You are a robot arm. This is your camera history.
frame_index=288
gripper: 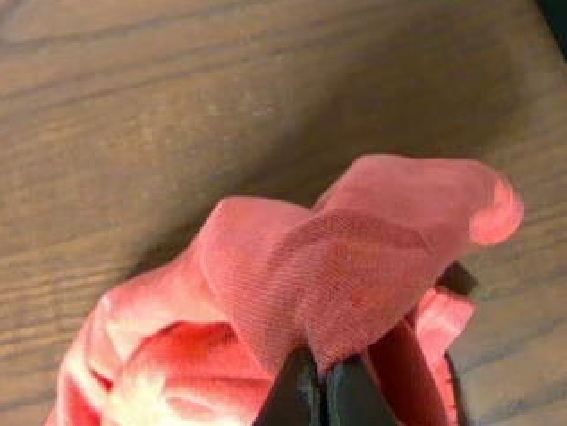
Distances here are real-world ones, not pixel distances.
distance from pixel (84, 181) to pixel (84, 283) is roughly 0.05 metres
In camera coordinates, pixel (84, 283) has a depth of 0.30 metres.
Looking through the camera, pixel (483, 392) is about 0.25 metres away.
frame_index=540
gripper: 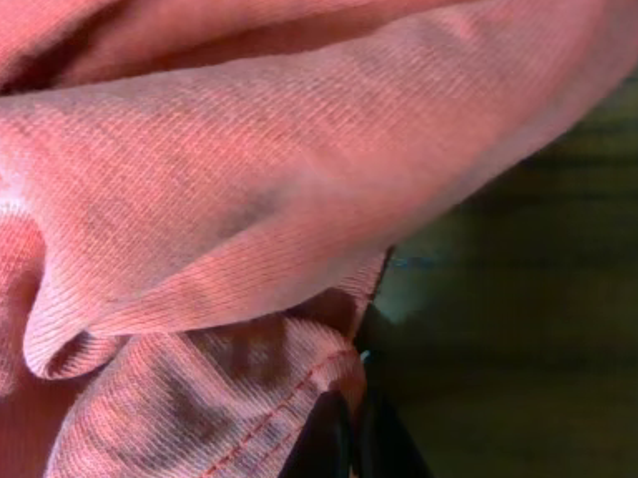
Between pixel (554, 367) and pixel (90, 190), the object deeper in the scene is pixel (554, 367).
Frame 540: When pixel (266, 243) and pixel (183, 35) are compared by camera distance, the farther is pixel (183, 35).
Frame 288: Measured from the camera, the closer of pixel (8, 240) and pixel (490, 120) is pixel (490, 120).
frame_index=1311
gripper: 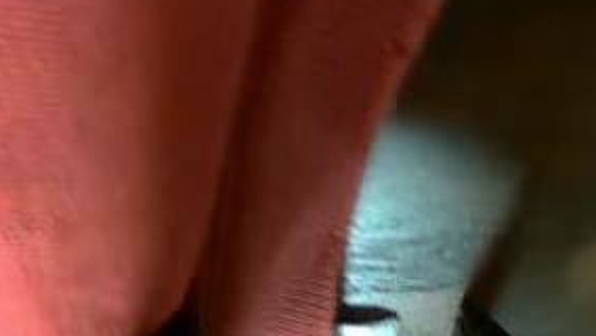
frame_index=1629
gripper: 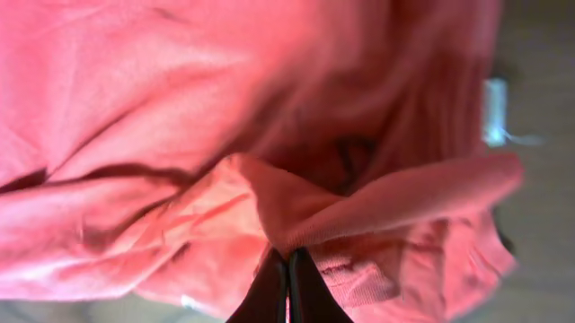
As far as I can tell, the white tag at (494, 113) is 0.15 metres from the camera.
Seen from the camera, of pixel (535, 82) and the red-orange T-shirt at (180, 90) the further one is the red-orange T-shirt at (180, 90).
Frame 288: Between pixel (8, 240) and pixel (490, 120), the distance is 0.25 metres.
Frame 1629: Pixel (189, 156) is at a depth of 0.19 metres.
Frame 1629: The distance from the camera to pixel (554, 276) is 0.17 metres.
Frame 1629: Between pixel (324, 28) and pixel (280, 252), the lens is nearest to pixel (280, 252).
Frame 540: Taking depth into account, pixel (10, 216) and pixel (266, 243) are 0.04 metres apart.
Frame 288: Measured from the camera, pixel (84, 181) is 0.30 metres away.
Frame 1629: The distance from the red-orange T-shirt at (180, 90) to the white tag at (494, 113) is 0.17 metres.
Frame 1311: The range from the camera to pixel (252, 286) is 0.09 metres.
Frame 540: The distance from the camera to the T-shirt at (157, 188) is 0.07 metres.
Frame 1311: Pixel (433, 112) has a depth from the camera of 0.08 metres.
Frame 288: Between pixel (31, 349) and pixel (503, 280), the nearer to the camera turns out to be pixel (503, 280).
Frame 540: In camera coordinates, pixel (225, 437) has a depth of 0.09 metres.
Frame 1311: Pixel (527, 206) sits 0.08 metres from the camera.
